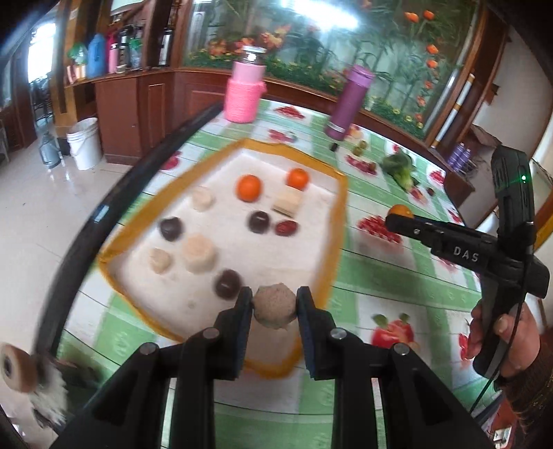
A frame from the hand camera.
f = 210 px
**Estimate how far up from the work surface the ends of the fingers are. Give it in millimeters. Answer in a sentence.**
I'd estimate 72 mm.

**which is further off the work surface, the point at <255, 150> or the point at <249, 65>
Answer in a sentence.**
The point at <249, 65> is higher.

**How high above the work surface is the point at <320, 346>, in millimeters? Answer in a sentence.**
Its height is 120 mm.

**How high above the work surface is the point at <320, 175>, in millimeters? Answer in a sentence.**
It's 22 mm up.

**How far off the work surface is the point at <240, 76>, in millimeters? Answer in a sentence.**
Its height is 112 mm.

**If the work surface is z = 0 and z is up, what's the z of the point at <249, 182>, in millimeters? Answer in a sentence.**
It's 28 mm up.

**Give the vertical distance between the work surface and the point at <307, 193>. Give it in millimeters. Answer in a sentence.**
It's 0 mm up.

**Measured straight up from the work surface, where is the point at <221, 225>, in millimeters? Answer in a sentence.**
Its height is 0 mm.

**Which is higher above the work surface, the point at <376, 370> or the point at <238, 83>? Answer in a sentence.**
The point at <376, 370> is higher.

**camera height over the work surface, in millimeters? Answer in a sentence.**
The camera is at 192 mm.

